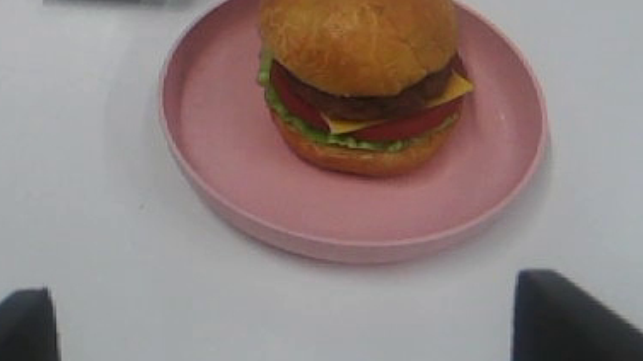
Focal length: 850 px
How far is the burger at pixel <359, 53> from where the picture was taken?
About 40 cm
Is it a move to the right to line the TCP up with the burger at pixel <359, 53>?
Yep
